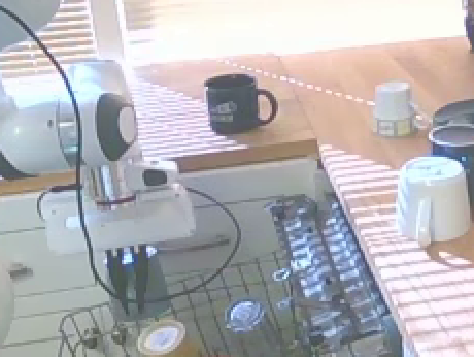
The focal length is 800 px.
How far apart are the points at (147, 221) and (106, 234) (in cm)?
5.8
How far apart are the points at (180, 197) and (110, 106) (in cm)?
18.2
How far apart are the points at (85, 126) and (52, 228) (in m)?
0.207
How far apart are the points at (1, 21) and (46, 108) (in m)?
0.183
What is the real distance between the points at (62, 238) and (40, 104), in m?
0.216
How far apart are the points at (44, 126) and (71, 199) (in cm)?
16.2
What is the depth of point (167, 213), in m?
1.108
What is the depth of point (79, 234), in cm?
109.7
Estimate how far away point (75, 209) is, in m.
1.090
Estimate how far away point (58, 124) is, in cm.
95.4
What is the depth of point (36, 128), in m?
0.952
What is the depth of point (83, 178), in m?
1.069
